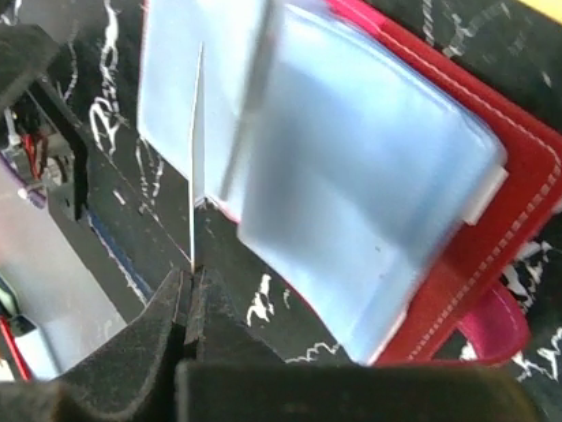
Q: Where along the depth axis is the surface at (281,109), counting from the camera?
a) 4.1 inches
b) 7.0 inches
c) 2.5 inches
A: b) 7.0 inches
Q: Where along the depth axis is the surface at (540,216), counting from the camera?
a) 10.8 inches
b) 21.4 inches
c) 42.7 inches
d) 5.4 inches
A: d) 5.4 inches
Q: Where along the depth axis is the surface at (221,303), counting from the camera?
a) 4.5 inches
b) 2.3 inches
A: a) 4.5 inches
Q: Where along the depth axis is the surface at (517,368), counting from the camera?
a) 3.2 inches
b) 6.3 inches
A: b) 6.3 inches
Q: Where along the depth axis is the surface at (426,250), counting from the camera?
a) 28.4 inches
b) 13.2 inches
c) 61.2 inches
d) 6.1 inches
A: d) 6.1 inches
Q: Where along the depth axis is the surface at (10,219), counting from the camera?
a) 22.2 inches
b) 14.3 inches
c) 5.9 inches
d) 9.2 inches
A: a) 22.2 inches
